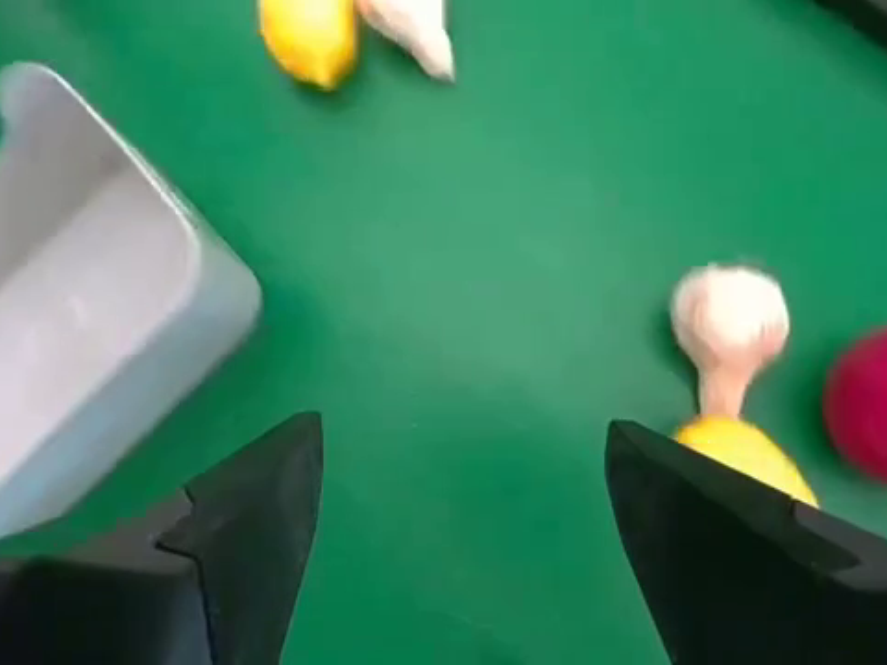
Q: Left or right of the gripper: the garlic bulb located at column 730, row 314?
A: right
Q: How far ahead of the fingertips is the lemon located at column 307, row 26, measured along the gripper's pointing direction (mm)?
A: 221
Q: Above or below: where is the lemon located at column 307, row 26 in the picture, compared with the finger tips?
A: above
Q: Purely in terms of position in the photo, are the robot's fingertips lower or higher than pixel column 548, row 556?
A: higher
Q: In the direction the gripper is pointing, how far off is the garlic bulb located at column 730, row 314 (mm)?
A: 123
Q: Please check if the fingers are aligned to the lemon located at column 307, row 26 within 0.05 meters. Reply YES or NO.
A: NO
